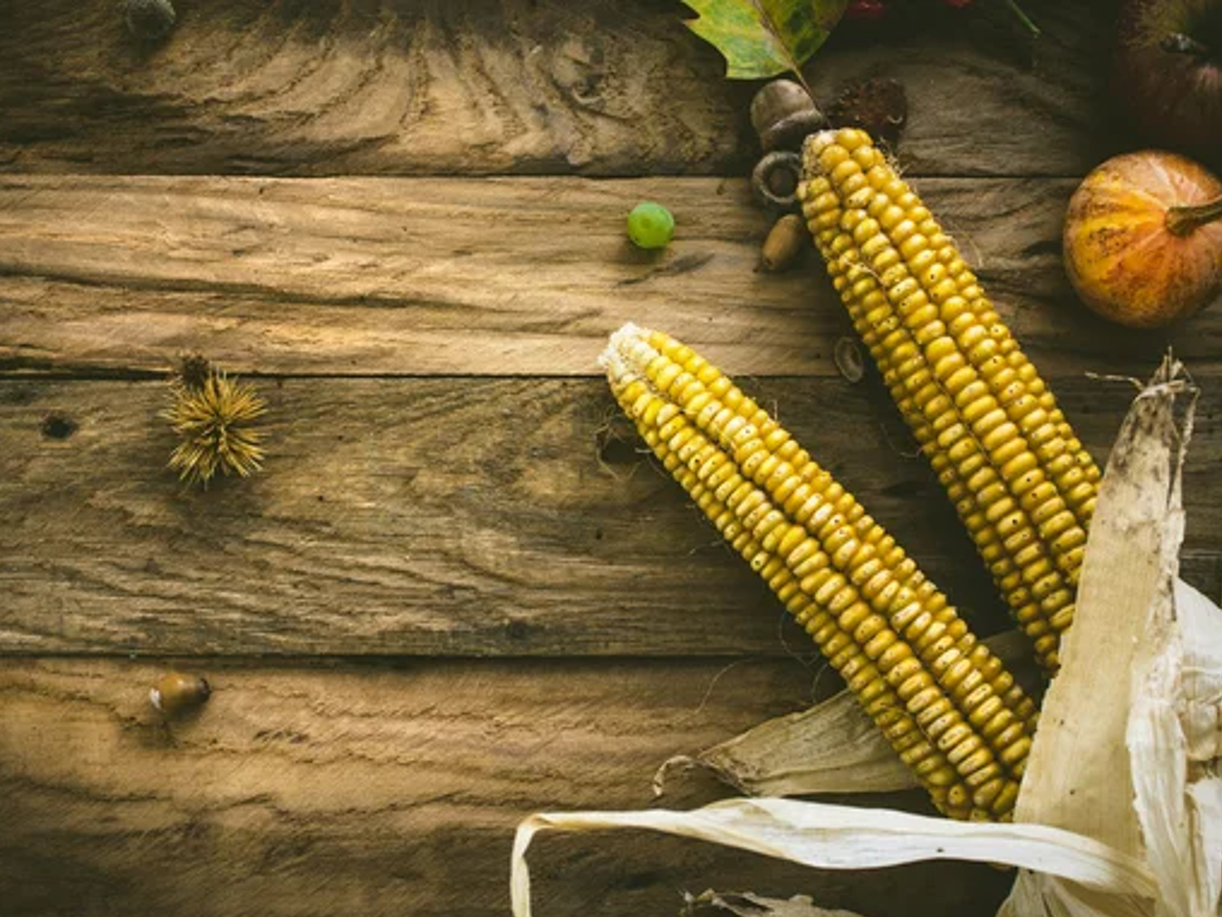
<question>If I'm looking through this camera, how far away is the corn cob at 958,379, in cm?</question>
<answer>Its depth is about 50.1 cm.</answer>
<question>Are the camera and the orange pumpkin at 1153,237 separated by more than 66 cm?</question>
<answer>no</answer>
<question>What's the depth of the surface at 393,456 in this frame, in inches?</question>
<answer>The surface at 393,456 sits about 21.8 in away.</answer>
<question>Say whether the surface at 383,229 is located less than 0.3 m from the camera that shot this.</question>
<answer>no</answer>
